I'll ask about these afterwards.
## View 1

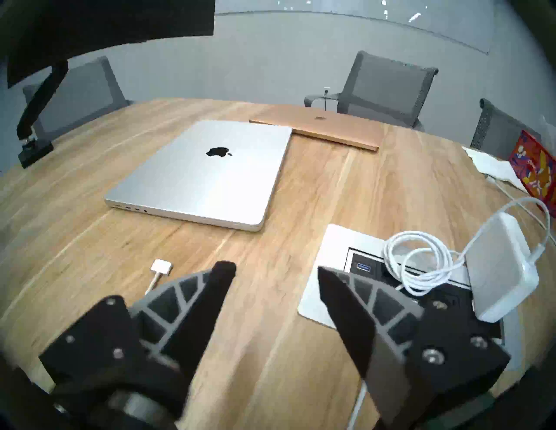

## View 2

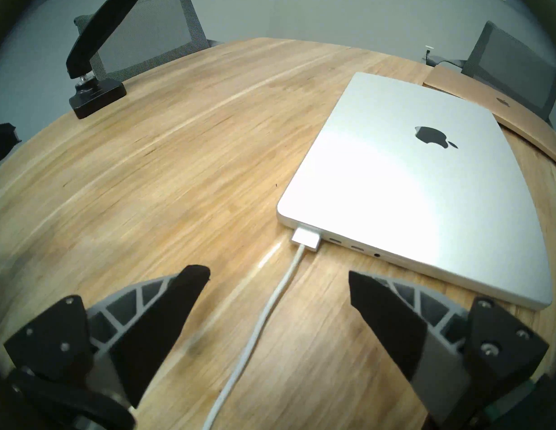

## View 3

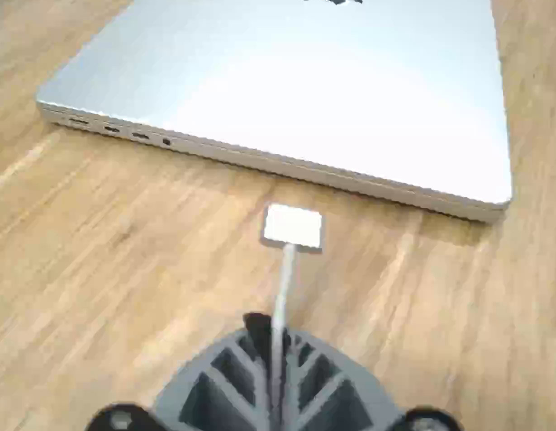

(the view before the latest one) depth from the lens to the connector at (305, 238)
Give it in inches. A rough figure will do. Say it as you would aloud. Six inches.
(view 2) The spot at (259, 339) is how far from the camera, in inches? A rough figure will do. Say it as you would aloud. Five inches.
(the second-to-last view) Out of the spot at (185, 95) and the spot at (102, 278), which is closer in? The spot at (102, 278).
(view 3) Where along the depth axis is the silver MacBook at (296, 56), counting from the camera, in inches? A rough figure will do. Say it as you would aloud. Nine inches.
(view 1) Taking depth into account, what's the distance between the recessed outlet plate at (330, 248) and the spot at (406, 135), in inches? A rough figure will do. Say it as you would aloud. Nineteen inches.
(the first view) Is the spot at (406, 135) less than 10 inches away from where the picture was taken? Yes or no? No.
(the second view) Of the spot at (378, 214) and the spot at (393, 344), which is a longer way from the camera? The spot at (378, 214).
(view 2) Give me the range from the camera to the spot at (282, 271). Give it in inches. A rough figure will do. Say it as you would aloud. Six inches.
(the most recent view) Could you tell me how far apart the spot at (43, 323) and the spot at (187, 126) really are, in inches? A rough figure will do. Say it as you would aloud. Four inches.
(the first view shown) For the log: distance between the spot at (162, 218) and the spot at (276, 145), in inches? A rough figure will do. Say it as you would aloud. Nine inches.
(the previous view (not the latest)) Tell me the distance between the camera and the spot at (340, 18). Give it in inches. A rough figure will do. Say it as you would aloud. Sixty-seven inches.
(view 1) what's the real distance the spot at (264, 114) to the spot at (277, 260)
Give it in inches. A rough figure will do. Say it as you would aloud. Seventeen inches.
